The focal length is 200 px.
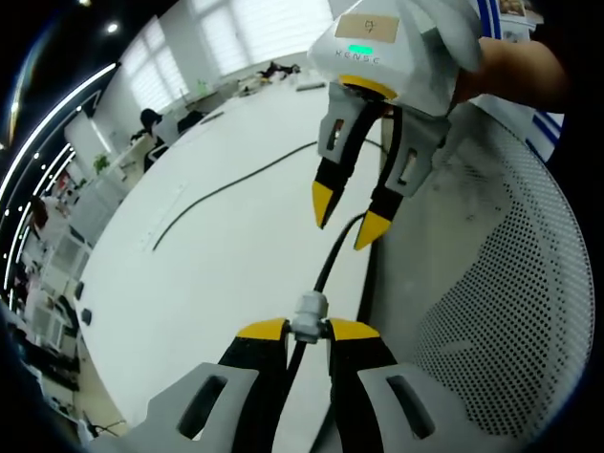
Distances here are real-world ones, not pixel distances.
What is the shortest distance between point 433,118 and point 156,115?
8.503 feet

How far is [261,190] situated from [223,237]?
0.446ft

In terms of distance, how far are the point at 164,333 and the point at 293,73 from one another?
1.622 m

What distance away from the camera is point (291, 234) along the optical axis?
1.146 feet

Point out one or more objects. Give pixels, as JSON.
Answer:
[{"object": "white cable gland", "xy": [311, 314]}]

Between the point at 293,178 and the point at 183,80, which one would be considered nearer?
the point at 293,178

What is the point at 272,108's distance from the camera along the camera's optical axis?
82.4 cm

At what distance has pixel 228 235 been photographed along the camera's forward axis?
386 millimetres

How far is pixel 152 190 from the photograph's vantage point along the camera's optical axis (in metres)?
0.662

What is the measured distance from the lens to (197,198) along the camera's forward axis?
50.4 centimetres

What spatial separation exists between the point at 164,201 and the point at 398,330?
714mm

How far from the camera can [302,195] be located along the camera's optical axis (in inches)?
15.86

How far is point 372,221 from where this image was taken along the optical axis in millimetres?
142

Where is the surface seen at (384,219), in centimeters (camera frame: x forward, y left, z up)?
(13.6, -5.9, 0.5)

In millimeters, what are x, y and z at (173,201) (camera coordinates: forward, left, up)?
(542, 405, 80)

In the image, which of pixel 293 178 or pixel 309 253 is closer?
pixel 309 253

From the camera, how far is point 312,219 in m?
0.359

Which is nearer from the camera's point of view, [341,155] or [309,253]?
[341,155]
